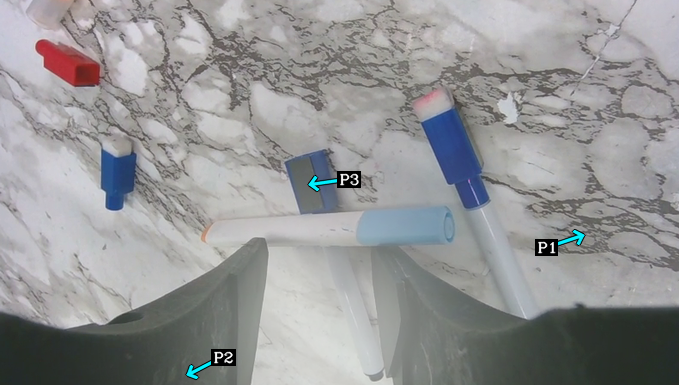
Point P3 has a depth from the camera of 6 in.
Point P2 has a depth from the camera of 3 in.
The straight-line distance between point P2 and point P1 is 5 in.
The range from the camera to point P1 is 5 in.
